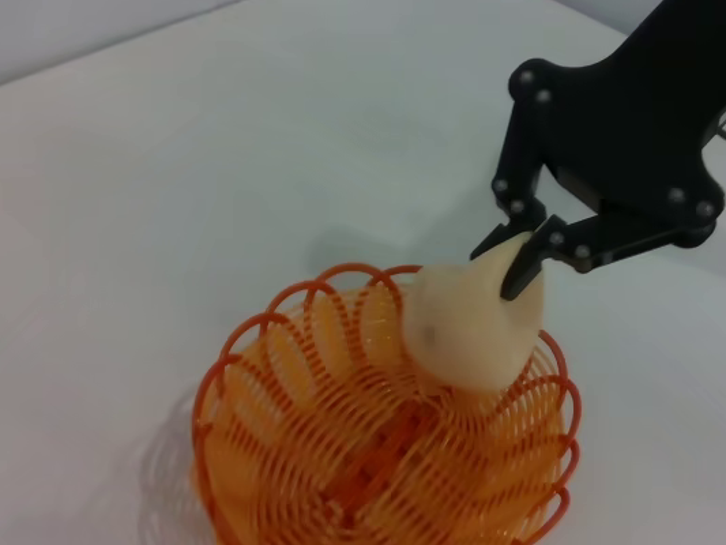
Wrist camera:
- Can you tell how far the spot at pixel (715, 244) is from the camera, in centimetres?
- Roughly 58.8 cm.
- I'm trying to figure out if the spot at pixel (388, 226) or the spot at pixel (112, 374) is closer to the camera. Which?
- The spot at pixel (112, 374).
- I want to know how far the spot at pixel (341, 527) is from the spot at pixel (388, 226). Measure in centimetres.
- Roughly 21.3 cm.
- The spot at pixel (488, 402) closer than the spot at pixel (341, 527)? (yes/no)
- No.
- Which is nearest the camera out of the spot at pixel (674, 91) and the spot at pixel (357, 416)?
- The spot at pixel (674, 91).
